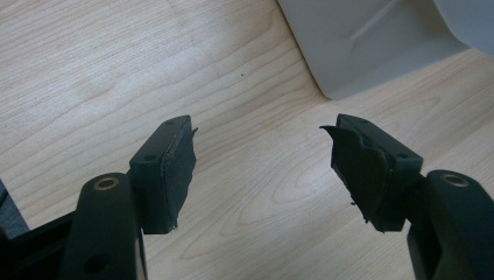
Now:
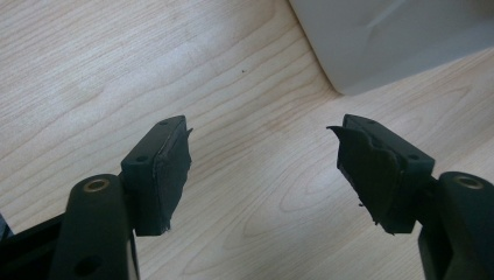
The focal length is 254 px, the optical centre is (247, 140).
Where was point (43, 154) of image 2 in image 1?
[55, 142]
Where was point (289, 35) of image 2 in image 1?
[284, 45]
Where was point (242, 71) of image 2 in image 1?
[241, 75]
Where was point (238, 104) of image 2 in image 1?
[236, 104]
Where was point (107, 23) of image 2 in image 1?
[121, 26]
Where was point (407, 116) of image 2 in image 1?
[386, 120]
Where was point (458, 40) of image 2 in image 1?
[420, 51]
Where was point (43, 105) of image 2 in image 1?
[57, 97]
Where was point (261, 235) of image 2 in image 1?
[254, 223]
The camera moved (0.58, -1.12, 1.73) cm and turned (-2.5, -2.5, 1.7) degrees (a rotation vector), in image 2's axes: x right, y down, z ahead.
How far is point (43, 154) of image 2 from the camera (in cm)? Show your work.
Same point in image 1: (55, 142)
Lens distortion: small
With the camera's turn undone = (55, 142) rotated by (2.5, 2.5, -1.7) degrees = (72, 136)
Parallax in x = 72 - 43 = 29 px
Pixels from centre = 72 - 247 = -175 px
Depth = (focal length × move right - pixels from centre × move ahead) / parallax = (254 × 0.58 - (-175) × 1.73) / 29 = (147.32 - (-302.75)) / 29 = 450.07 / 29 = 15.5 cm
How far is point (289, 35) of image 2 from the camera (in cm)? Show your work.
Same point in image 1: (284, 45)
Lens distortion: small
With the camera's turn undone = (284, 45) rotated by (2.5, 2.5, -1.7) degrees = (293, 30)
Parallax in y = 30 - 35 = -5 px, too small to triangulate
Depth by eye ≈ 18.0 cm
